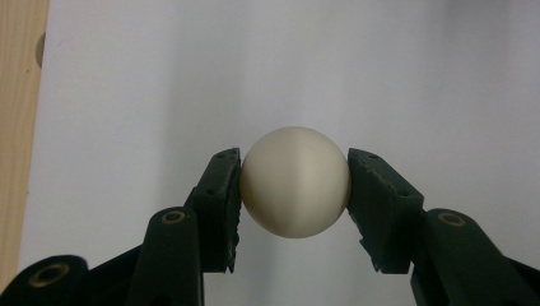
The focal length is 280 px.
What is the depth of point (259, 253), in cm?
22.4
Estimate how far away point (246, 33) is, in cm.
23.6
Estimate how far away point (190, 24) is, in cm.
24.6
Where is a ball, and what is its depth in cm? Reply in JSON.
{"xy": [294, 176], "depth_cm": 7.9}
